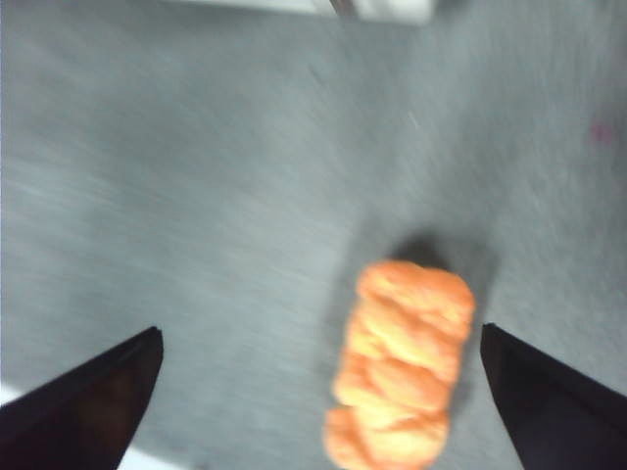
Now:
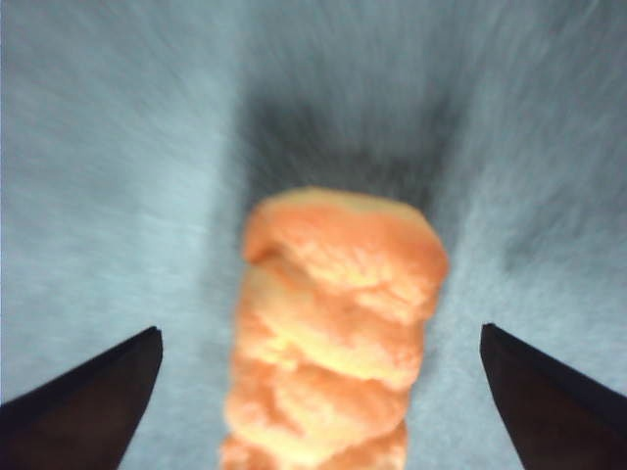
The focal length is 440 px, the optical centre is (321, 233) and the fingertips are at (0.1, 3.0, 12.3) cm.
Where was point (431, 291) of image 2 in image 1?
[463, 314]
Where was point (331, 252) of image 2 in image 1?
[408, 287]
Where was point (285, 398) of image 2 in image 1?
[374, 373]
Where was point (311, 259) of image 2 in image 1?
[396, 291]
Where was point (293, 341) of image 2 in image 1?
[383, 339]
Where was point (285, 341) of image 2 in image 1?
[378, 339]
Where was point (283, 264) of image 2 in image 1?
[380, 294]
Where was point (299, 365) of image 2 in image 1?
[384, 355]
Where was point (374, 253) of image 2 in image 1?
[432, 290]
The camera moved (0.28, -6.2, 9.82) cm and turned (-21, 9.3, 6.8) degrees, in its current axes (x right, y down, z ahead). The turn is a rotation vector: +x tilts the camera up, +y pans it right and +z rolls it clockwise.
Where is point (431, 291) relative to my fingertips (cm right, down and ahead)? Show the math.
In image 1: (463, 314)
Lens distortion: small
Corrected for the turn = (463, 314) rotated by (21, -9.3, -6.8) degrees = (386, 138)
Shift in y = 138 − 291 = -153 px
Pixels from centre = 138 − 233 = -95 px
Depth = (focal length × move down − pixels from centre × move ahead) / shift = (440 × (-6.2) − (-95) × 9.82) / (-153) = (-2728 − (-932.9)) / (-153) = -1795.1 / (-153) = 11.7 cm
Right of the camera = (x − centre x) × depth / focal length = (431 − 321) × 11.7 / 440 = 2.9 cm
Down from the camera = (y − centre y) × depth / focal length = (291 − 233) × 11.7 / 440 = 1.5 cm
From the fingertips = (right, down, depth) − fingertips = (2.9, 1.5, 11.7) − (0.1, 3.0, 12.3) = (2.8, -1.5, -0.6) cm
If I closed now, would that point be between the fingertips? maybe
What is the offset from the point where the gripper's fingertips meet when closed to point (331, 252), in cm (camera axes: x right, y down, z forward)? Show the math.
In image 1: (408, 287)
Lens distortion: small
Corrected for the turn = (408, 287) rotated by (21, -9.3, -6.8) degrees = (332, 117)
Shift in y = 117 − 252 = -135 px
Pixels from centre = 117 − 233 = -116 px
Depth = (focal length × move down − pixels from centre × move ahead) / shift = (440 × (-6.2) − (-116) × 9.82) / (-135) = (-2728 − (-1139.12)) / (-135) = -1588.88 / (-135) = 11.8 cm
Right of the camera = (x − centre x) × depth / focal length = (331 − 321) × 11.8 / 440 = 0.3 cm
Down from the camera = (y − centre y) × depth / focal length = (252 − 233) × 11.8 / 440 = 0.5 cm
From the fingertips = (right, down, depth) − fingertips = (0.3, 0.5, 11.8) − (0.1, 3.0, 12.3) = (0.2, -2.5, -0.5) cm
If I closed now, would that point be between the fingertips? no
